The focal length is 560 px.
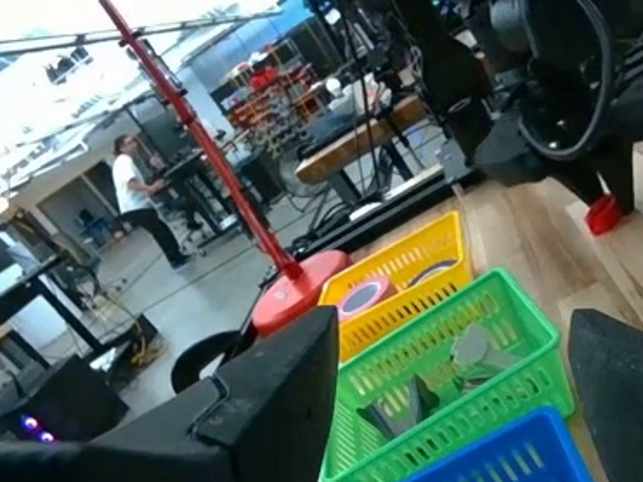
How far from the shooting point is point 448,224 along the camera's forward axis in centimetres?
55.8

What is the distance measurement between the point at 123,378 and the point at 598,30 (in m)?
3.968

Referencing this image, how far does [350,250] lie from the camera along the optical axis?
0.853 metres

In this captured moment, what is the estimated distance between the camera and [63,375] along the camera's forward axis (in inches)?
140.70

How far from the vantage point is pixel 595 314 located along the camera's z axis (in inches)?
3.70

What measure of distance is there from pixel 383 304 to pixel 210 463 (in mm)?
419

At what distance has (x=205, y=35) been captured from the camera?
4.398 m

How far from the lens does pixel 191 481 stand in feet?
0.167

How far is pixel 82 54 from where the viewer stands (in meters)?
4.573

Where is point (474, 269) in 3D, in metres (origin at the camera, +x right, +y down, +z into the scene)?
(0.149, 0.028, 0.534)

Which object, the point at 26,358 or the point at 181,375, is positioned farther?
the point at 26,358

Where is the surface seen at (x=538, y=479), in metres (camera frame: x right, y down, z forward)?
(0.104, 0.115, 0.255)

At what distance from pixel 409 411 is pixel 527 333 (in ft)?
0.333

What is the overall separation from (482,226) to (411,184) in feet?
0.898

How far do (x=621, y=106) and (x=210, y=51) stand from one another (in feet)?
14.220

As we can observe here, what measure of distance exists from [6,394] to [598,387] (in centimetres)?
400.3

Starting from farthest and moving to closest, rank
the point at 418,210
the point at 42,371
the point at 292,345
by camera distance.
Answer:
the point at 42,371, the point at 418,210, the point at 292,345

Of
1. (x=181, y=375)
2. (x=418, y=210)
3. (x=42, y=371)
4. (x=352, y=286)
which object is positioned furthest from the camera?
(x=42, y=371)

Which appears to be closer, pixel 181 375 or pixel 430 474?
pixel 430 474

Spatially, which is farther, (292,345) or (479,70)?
(479,70)

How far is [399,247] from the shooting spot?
58.1 cm

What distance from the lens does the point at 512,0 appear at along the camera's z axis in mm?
341

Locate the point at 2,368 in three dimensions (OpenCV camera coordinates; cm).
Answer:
(-190.7, 77.6, 372.5)
